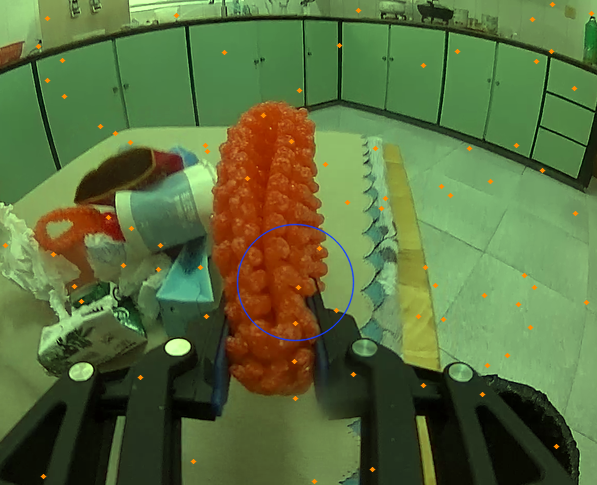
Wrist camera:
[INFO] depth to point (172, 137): 0.5m
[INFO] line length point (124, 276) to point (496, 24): 2.3m
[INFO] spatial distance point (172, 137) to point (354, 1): 2.9m
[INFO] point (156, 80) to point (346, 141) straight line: 1.5m
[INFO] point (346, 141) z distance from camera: 0.5m
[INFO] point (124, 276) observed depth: 0.2m
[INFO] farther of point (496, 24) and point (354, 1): Point (354, 1)
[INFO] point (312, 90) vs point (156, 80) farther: Point (312, 90)
